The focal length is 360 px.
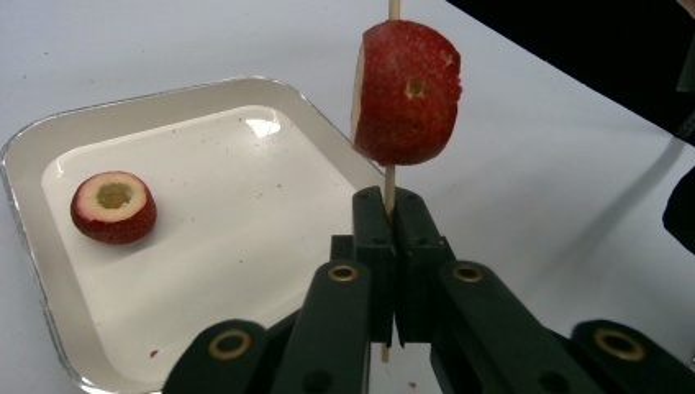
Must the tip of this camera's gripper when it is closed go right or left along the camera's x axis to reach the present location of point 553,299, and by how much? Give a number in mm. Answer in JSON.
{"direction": "right", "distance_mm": 99}

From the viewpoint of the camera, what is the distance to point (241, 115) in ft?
0.74

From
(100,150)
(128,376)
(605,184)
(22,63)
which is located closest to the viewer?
(128,376)

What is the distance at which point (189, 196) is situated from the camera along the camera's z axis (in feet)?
0.58

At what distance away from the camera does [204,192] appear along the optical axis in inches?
7.13

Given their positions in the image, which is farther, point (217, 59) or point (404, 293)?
point (217, 59)

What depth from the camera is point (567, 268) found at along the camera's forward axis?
20.4 centimetres

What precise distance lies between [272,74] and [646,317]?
28.2 cm

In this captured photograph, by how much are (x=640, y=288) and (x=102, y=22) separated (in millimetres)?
407

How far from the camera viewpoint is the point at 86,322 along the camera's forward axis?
0.13m

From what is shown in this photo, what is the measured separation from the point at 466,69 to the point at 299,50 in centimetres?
16.6

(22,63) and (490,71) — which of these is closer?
(22,63)

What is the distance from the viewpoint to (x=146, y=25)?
278mm

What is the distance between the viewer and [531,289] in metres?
0.19

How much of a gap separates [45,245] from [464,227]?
0.20 meters

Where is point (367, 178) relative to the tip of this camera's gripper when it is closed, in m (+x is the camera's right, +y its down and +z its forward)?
(0.002, -0.018, 0.086)

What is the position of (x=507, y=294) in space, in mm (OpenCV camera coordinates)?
(28, 17, 63)

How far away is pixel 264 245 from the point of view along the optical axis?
169mm

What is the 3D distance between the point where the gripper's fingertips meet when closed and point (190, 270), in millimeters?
90

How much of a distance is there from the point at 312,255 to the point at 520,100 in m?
0.27

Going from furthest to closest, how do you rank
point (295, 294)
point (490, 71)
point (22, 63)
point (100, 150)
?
point (490, 71) → point (22, 63) → point (100, 150) → point (295, 294)

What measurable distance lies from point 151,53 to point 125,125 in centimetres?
9.2

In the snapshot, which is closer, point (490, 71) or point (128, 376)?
point (128, 376)

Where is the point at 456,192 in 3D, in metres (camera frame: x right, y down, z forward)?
(0.069, -0.003, 0.227)

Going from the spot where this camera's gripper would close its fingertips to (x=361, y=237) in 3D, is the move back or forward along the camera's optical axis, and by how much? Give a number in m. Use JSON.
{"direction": "back", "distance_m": 0.033}

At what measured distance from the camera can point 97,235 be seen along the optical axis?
0.463 ft

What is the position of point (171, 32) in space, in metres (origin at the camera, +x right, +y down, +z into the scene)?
(-0.140, -0.131, 0.280)
